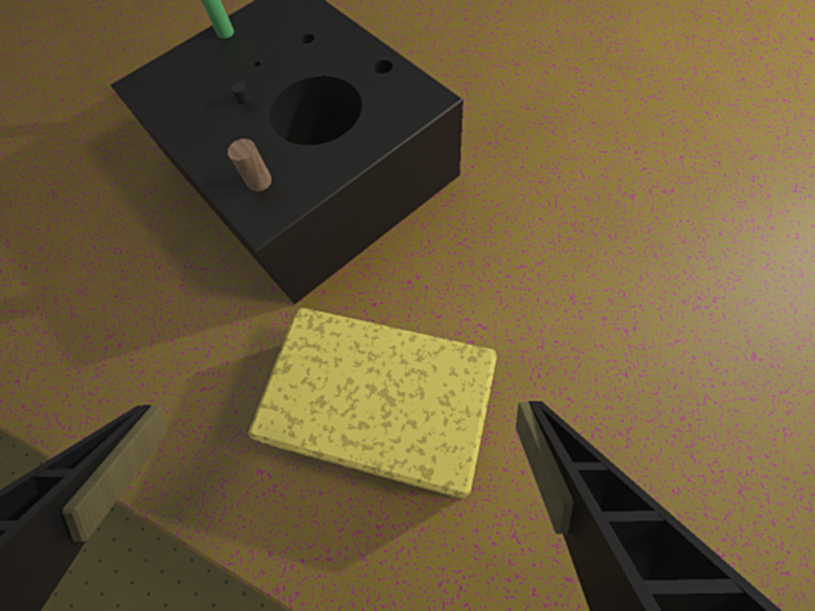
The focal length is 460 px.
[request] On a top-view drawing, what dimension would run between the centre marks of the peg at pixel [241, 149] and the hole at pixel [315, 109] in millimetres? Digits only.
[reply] 52
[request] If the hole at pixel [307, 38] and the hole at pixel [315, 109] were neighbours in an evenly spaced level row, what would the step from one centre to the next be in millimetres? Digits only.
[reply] 57
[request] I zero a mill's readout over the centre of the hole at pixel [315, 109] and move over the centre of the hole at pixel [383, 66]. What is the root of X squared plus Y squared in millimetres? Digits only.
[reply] 46
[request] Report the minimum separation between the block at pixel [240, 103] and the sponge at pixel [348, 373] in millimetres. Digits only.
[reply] 23
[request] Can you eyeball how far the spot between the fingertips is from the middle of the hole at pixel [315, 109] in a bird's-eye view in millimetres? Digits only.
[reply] 178
